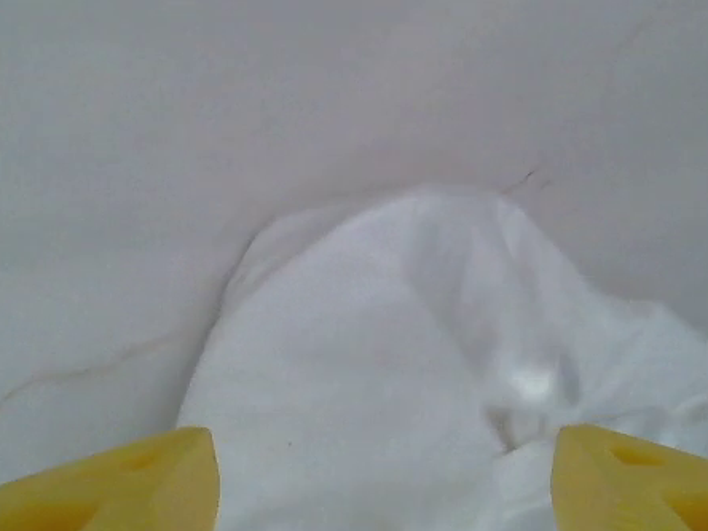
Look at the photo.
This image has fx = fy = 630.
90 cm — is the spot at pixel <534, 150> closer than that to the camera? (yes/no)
yes
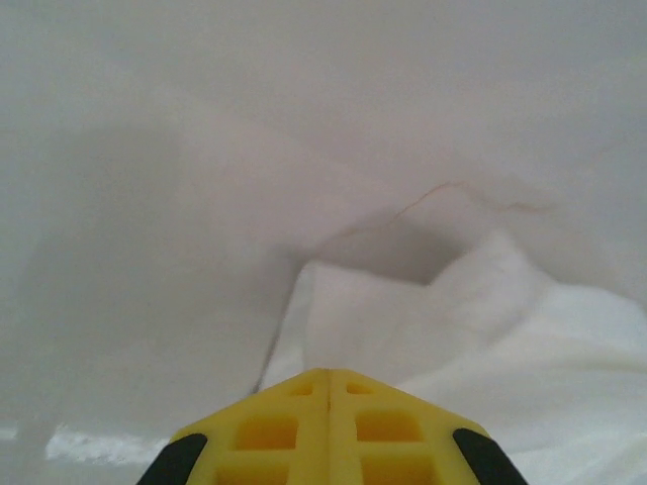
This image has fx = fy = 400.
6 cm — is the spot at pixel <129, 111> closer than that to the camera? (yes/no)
no
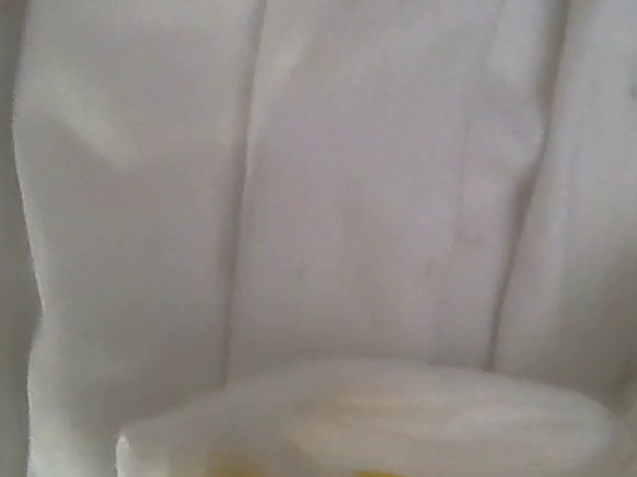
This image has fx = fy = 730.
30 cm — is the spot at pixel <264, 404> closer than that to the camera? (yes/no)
yes
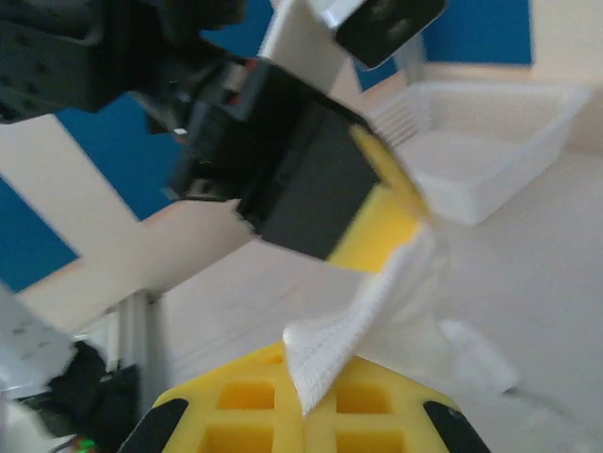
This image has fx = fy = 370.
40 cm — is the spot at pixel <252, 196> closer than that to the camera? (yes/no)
yes
